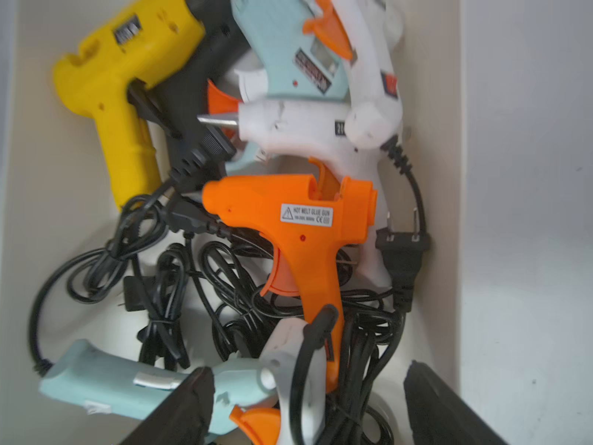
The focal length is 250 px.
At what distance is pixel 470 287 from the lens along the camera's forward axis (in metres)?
0.17

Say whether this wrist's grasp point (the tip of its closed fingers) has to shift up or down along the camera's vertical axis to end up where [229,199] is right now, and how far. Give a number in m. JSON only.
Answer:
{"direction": "up", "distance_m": 0.064}

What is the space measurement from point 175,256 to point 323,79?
0.456ft

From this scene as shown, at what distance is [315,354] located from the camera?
10.9 centimetres

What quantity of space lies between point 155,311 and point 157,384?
0.04 m

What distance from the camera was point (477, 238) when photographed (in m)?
0.18

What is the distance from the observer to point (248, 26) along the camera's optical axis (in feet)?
0.48

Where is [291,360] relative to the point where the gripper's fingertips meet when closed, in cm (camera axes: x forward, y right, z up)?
(1.4, -0.1, -0.3)

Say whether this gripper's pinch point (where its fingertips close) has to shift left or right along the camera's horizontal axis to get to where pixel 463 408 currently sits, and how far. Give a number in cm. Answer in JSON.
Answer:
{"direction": "right", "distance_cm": 4.6}

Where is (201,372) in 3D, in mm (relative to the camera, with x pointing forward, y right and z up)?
(86, -34, -50)

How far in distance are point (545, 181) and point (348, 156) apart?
0.459 ft

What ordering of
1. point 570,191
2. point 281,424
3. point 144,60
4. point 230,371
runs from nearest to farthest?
point 281,424 → point 230,371 → point 144,60 → point 570,191

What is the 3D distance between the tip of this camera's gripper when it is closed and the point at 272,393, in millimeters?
38

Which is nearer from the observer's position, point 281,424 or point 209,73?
point 281,424

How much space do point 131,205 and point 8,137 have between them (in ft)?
0.28

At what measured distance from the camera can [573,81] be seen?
7.01 inches

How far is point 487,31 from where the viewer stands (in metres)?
0.19

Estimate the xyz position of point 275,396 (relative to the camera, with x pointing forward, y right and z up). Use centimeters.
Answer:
(11.9, -1.1, -7.9)

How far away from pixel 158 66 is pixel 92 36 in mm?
48

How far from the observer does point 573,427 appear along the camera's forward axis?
164mm

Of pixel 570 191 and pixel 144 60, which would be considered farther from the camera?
pixel 570 191

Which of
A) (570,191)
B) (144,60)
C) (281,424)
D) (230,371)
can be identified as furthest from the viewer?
(570,191)

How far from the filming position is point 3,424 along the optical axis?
0.423ft

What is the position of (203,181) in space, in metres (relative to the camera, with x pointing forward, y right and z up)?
(0.158, -0.061, 0.024)

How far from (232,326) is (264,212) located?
0.265 feet

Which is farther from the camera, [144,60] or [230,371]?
[144,60]

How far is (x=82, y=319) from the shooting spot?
0.591 ft
